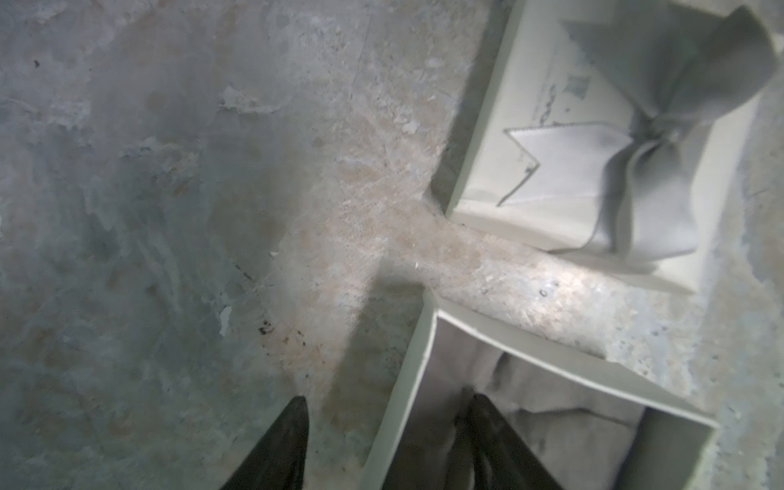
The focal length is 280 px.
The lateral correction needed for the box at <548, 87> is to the right.
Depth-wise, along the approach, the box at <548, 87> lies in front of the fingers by 4 centimetres.
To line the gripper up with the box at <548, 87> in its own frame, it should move 5 centimetres right and 9 centimetres up.
